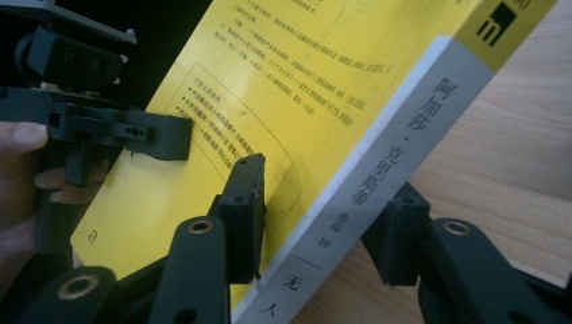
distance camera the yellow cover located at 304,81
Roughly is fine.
Approx. 4 in.

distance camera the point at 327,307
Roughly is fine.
Approx. 6 in.

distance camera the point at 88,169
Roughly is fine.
Approx. 7 in.

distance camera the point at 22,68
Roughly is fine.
Approx. 8 in.

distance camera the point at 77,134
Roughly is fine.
Approx. 6 in.

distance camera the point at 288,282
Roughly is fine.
Approx. 3 in.

